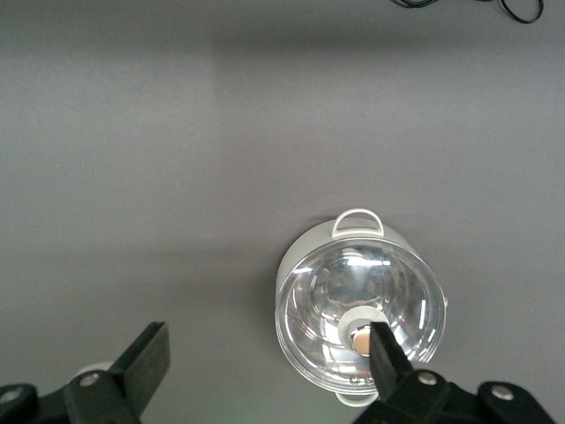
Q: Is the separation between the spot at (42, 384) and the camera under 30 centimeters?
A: No.
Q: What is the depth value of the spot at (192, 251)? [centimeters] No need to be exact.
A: 60 centimeters.
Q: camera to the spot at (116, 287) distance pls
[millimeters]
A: 617 millimeters.
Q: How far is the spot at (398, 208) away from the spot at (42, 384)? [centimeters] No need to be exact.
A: 75 centimeters.
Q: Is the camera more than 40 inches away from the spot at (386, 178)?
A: No.
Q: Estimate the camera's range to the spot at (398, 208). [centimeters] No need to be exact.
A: 58 centimeters.
